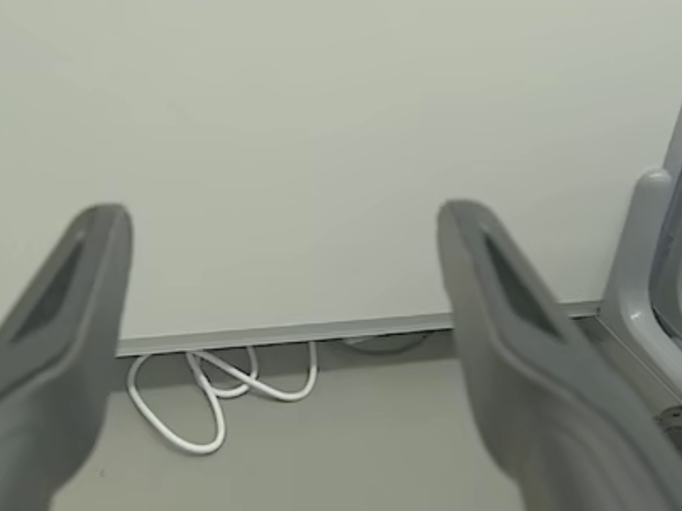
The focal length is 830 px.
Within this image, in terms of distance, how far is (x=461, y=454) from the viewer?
824 millimetres

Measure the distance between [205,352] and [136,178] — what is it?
25.4 centimetres

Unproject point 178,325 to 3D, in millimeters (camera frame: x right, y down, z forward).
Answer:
(-155, 66, 799)

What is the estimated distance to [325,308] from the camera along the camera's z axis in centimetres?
83.7

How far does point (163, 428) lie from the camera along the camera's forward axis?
2.641 ft

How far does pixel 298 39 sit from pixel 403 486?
416mm

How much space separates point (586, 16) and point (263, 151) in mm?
318

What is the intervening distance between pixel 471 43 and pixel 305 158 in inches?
7.06

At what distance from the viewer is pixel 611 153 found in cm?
83.0

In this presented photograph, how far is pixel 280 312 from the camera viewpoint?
0.82m

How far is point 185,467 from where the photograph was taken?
2.528 ft

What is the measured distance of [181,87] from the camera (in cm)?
66.9

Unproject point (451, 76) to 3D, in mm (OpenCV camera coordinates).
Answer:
(100, -161, 733)

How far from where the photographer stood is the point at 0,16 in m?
0.60

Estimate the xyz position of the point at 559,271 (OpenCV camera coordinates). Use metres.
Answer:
(0.234, 0.015, 0.896)

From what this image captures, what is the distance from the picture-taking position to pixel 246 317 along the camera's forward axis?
2.676ft
